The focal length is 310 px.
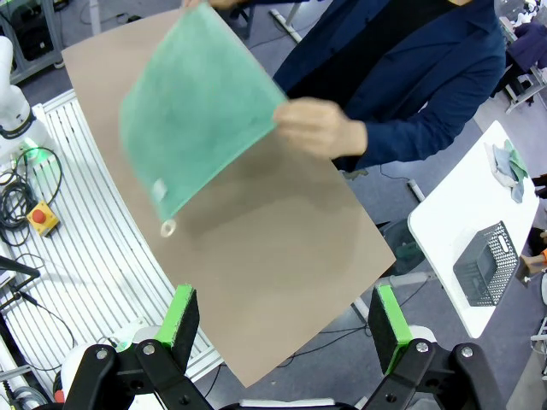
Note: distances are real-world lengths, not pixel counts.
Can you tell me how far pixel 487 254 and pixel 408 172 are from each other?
4.259ft

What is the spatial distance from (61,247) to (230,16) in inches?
84.80

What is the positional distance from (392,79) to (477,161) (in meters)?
0.882

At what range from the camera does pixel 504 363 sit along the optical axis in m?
2.104

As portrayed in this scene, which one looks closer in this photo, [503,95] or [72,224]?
[72,224]

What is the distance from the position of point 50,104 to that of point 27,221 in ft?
1.429

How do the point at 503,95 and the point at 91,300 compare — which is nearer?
the point at 91,300

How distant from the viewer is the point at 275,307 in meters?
0.771

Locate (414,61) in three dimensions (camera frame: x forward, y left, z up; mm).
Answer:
(638, -338, 366)

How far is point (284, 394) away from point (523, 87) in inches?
221.92

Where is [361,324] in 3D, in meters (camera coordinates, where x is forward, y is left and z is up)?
(1.786, -0.539, -0.697)

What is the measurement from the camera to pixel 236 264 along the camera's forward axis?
0.774 metres

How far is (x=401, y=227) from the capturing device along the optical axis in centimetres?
156.0

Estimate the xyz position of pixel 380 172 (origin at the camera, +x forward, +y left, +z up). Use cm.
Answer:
(218.5, -78.0, 28.6)

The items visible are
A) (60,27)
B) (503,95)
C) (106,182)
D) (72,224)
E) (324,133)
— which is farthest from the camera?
(503,95)

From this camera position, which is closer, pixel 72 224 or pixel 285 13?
pixel 72 224

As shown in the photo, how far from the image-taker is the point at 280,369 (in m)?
1.561

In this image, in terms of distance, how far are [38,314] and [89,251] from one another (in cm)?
25.9

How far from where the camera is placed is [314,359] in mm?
1635

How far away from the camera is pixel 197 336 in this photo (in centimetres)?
81.9

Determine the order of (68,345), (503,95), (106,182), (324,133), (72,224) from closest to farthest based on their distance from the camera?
(324,133)
(68,345)
(72,224)
(106,182)
(503,95)

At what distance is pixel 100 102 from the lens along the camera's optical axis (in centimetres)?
77.6

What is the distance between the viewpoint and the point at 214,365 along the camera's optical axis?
2.635 ft
